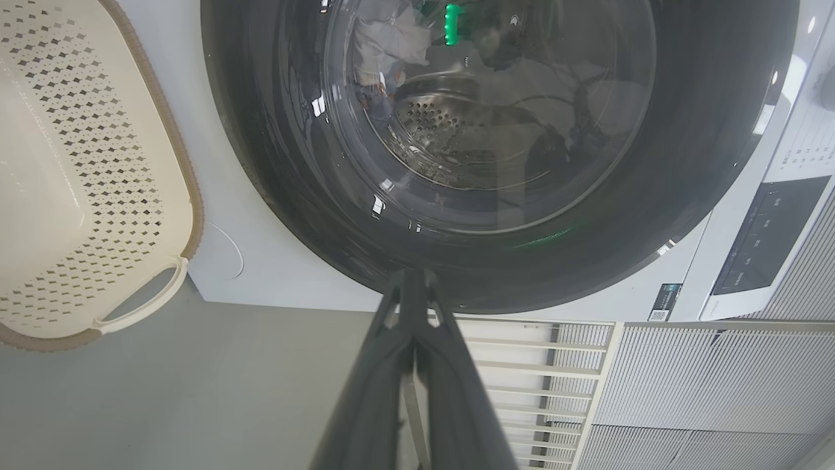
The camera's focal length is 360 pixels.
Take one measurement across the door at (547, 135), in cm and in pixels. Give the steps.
True span ≈ 43.6 cm
Edge pixels: (229, 135), (749, 135)
Span in the image = 749 − 229 = 520 px
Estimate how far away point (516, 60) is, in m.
0.323
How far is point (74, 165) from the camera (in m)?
0.381
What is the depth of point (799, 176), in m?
0.334
